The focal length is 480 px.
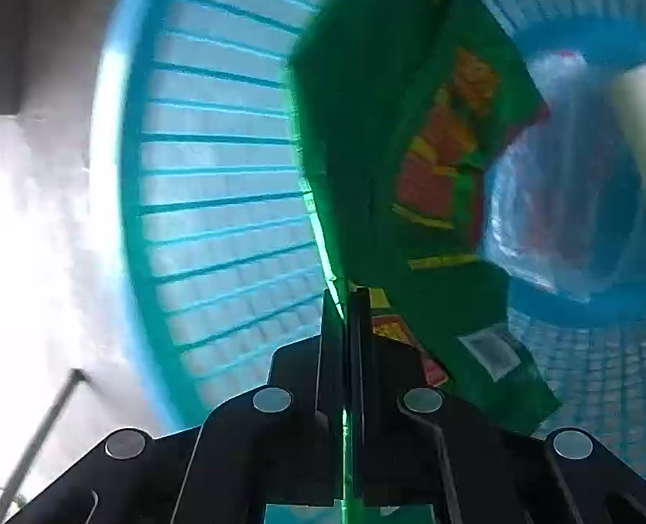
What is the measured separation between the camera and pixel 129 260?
0.483ft

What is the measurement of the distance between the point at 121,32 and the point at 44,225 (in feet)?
2.10

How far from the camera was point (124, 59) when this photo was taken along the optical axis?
13.4 cm

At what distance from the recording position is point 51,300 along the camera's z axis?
2.242 ft

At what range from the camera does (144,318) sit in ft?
0.48

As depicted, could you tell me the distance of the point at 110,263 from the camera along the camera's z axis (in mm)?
149

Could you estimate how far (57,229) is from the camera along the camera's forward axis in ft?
2.06

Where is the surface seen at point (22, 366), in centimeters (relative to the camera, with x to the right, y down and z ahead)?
(-63.2, 24.2, 84.7)

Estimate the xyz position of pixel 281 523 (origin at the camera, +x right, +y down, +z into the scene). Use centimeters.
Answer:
(-1.3, 7.7, 12.4)

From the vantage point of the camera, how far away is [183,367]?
0.15 metres

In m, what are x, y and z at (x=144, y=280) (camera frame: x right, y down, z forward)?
(-0.059, 0.007, 0.150)

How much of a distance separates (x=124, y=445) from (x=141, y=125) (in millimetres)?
111

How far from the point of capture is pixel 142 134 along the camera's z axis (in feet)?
0.48

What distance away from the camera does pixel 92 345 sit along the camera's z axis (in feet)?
2.05
